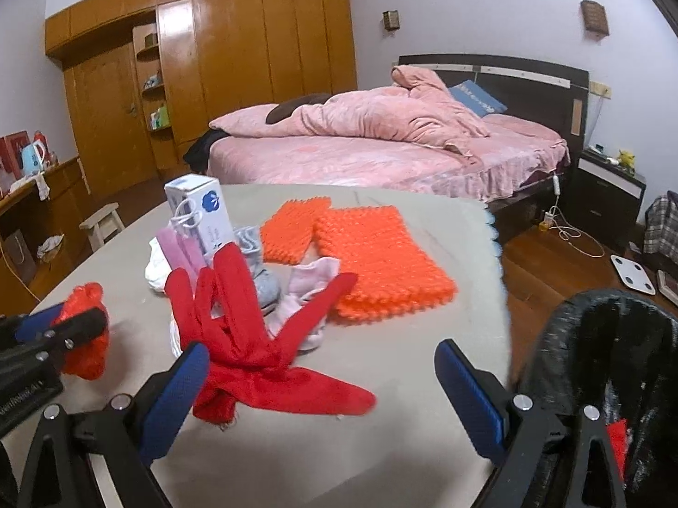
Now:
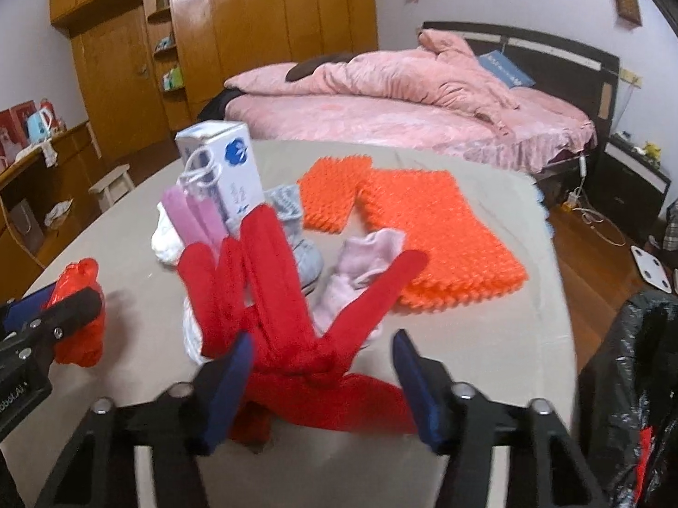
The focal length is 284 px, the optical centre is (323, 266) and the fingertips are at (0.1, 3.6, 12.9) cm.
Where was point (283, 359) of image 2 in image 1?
[245, 356]
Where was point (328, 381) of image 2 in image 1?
[276, 372]
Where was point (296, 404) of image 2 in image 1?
[253, 390]
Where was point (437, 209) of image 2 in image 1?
[380, 239]
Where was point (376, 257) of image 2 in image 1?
[318, 280]
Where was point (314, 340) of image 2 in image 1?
[267, 342]
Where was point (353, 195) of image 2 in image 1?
[311, 232]
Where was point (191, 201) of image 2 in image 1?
[179, 238]
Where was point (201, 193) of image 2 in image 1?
[185, 232]
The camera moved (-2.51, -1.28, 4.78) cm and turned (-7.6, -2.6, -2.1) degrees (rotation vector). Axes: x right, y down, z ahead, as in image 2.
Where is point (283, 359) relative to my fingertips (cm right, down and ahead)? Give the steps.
Match in image 1: (245, 356)
Lens distortion: small
With the camera's turn undone = (245, 356) rotated by (7.6, 2.6, 2.1) degrees = (258, 313)
Shift in y = 313 - 359 = -46 px
Pixels from centre = 313 - 266 = 47 px
Depth = (focal length * move down - pixels from centre * move ahead) / shift = (284 * (-1.28) - 47 * 4.78) / (-46) = (-363.52 - 224.66) / (-46) = -588.18 / (-46) = 12.8 cm
Right of the camera ≈ -1.9 cm
Down from the camera ≈ 4.4 cm
From the fingertips = (right, down, depth) - fingertips = (-1.9, 4.4, 12.8) - (0.1, 3.6, 12.9) = (-2.0, 0.8, -0.1) cm
If I closed now, would that point be between the fingertips? yes
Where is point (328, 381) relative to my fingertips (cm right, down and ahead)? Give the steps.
Match in image 1: (276, 372)
Lens distortion: small
With the camera's turn undone = (276, 372) rotated by (7.6, 2.6, 2.1) degrees = (288, 329)
Shift in y = 329 - 381 = -52 px
Pixels from centre = 329 - 266 = 63 px
Depth = (focal length * move down - pixels from centre * move ahead) / shift = (284 * (-1.28) - 63 * 4.78) / (-52) = (-363.52 - 301.14) / (-52) = -664.66 / (-52) = 12.8 cm
Right of the camera ≈ 0.3 cm
Down from the camera ≈ 5.5 cm
From the fingertips = (right, down, depth) - fingertips = (0.3, 5.5, 12.8) - (0.1, 3.6, 12.9) = (0.2, 1.9, -0.1) cm
If I closed now, would that point be between the fingertips? maybe
